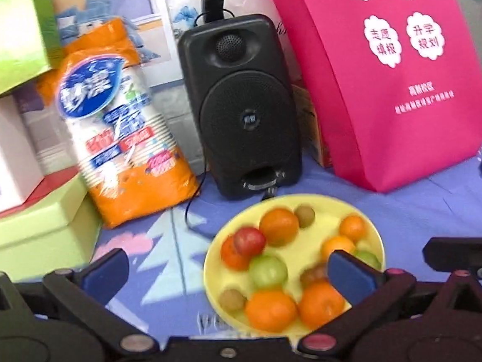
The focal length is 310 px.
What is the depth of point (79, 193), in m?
0.389
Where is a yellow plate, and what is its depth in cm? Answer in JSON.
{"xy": [299, 254], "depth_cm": 31.8}
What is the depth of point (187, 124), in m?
0.498
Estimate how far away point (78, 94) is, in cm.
36.2
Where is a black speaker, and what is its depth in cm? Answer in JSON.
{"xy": [232, 62], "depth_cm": 35.1}
